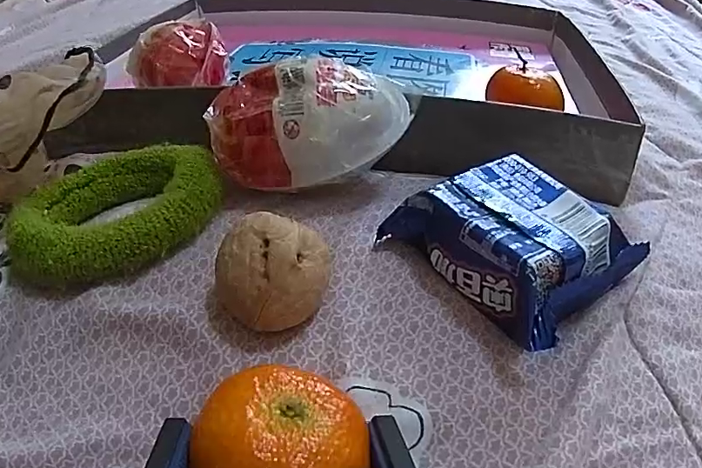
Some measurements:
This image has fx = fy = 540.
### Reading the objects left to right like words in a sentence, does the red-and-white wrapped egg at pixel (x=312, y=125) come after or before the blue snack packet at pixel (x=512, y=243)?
before

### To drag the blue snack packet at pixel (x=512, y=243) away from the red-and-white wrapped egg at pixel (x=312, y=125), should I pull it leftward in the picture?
no

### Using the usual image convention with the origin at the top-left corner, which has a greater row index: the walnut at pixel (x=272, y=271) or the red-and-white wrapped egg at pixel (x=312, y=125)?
the walnut

